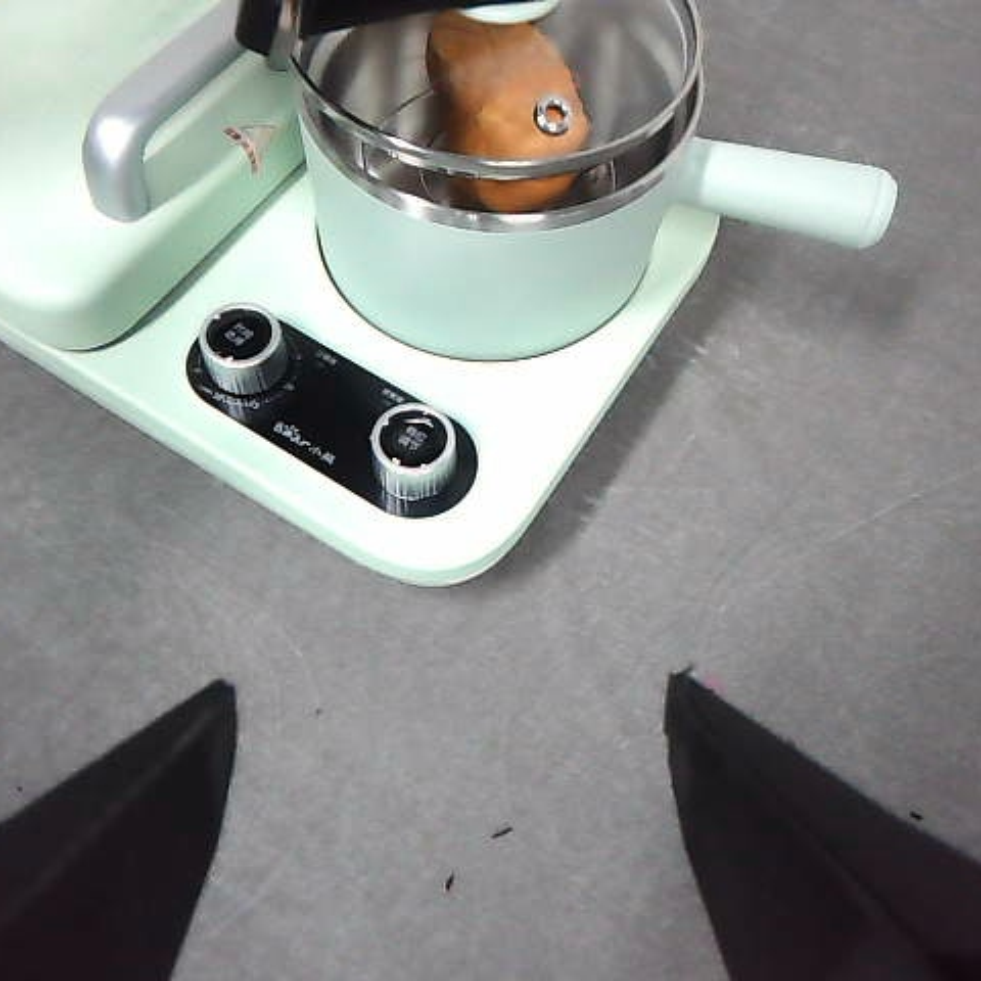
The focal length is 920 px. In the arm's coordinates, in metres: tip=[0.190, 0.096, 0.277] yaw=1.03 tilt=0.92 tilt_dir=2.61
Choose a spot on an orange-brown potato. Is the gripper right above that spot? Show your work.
Orange-brown potato: pixel (485, 121)
Where the gripper would land: (458, 933)
Gap right in the picture ~ 0.011 m
Gap up in the picture ~ 0.263 m
Picture right, in the arm's axes = (cos(yaw), sin(yaw)) = (cos(1.03), sin(1.03)) = (0.515, 0.857)
Picture up, in the arm's axes = (-sin(yaw), cos(yaw)) = (-0.857, 0.515)
Move = gap right * picture right + gap up * picture up = 0.011 * (0.515, 0.857) + 0.263 * (-0.857, 0.515) = (-0.220, 0.145) m
New position = tip + move = (0.190, 0.096) + (-0.220, 0.145) = (-0.030, 0.241) m
Distance to move = sqrt((-0.220)**2 + 0.145**2) = 0.263 m
Lined up (within 0.02 m)? 0.263 >= 0.02, so no
